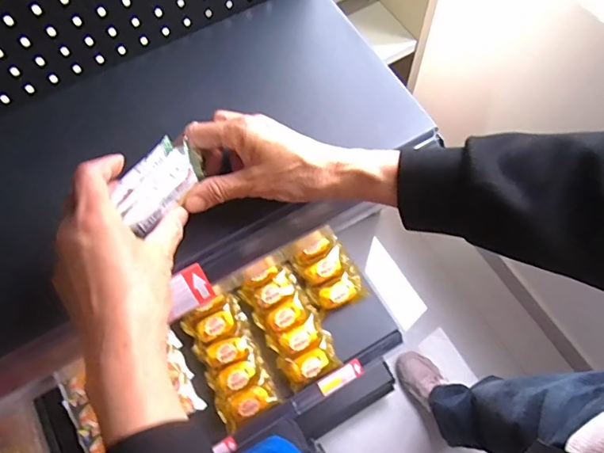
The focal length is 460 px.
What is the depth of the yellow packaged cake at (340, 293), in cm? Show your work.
Edge pixels: (317, 303), (361, 279)
Real span ≈ 10.4 cm
Span in pixels = √((361 − 317)² + (303 − 279)²) = 50 px
Distance = focal length × real span / span in pixels = 460 × 10.4 / 50 = 95.7 cm
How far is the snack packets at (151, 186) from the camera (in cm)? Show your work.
Edge pixels: (195, 150), (123, 222)
Real span ≈ 8.0 cm
Span in pixels = √((195 − 123)² + (222 − 150)²) = 102 px
Distance = focal length × real span / span in pixels = 460 × 8.0 / 102 = 36.1 cm
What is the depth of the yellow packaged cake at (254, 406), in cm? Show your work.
Edge pixels: (226, 425), (276, 392)
Real span ≈ 11.4 cm
Span in pixels = √((276 − 226)² + (425 − 392)²) = 60 px
Distance = focal length × real span / span in pixels = 460 × 11.4 / 60 = 87.4 cm
